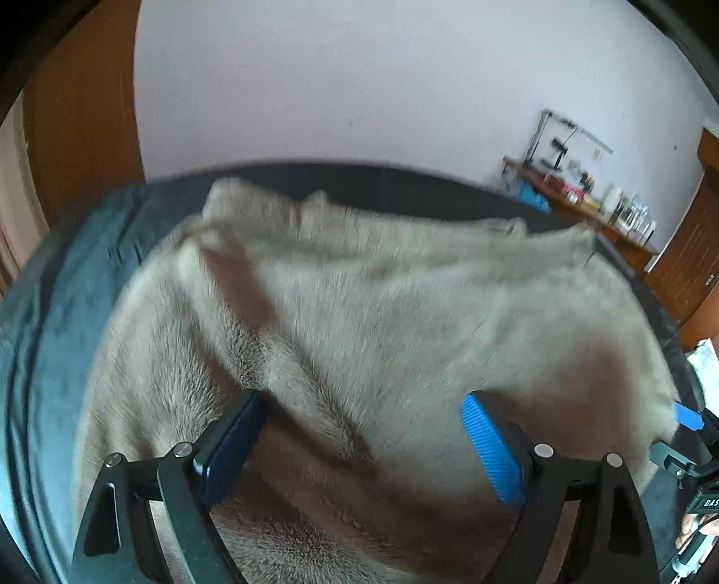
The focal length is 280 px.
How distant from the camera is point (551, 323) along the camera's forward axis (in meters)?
0.163

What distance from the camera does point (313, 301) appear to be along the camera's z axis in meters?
0.142

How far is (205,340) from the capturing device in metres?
0.114

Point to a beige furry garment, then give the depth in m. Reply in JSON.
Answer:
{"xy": [360, 306], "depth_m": 0.143}

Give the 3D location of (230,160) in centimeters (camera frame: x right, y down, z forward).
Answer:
(-77.2, -88.9, 129.8)

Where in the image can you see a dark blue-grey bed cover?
(50, 342)

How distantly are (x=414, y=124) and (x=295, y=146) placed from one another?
669 millimetres

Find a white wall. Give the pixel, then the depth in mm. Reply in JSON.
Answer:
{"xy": [360, 90], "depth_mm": 1100}

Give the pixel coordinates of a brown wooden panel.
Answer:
(86, 126)

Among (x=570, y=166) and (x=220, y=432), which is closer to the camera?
(x=220, y=432)

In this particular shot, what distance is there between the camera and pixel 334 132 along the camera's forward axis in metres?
1.271

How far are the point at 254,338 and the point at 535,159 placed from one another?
1991 mm

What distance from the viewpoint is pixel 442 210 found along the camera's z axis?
0.974 ft

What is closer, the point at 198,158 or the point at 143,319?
the point at 143,319

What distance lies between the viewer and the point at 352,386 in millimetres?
119

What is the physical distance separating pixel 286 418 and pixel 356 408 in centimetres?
3.0

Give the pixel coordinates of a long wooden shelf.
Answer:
(613, 235)

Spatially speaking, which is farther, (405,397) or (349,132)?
(349,132)

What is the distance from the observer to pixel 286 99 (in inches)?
43.34

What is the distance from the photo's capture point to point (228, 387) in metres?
0.107

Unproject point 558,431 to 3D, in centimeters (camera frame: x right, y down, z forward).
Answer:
(10.4, 6.4, 11.2)

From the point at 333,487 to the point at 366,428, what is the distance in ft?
0.095
